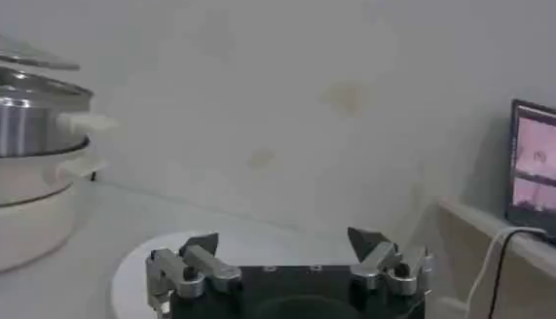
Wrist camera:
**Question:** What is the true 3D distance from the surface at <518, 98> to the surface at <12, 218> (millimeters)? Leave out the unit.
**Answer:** 885

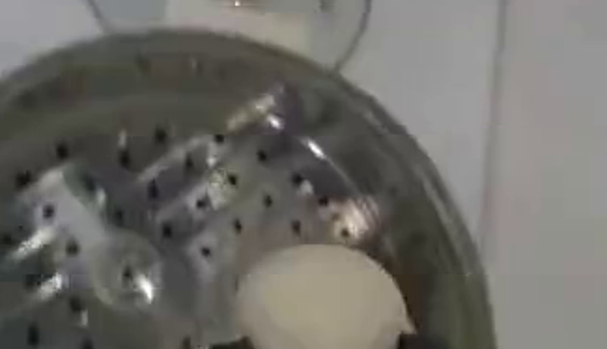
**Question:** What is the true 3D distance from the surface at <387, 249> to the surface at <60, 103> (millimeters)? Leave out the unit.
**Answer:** 187

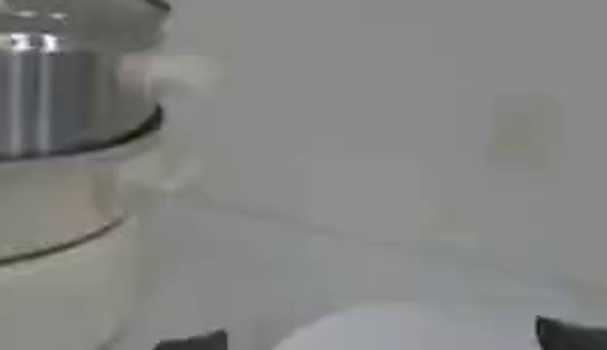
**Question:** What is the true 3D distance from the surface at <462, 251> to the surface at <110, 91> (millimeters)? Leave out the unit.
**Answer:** 421

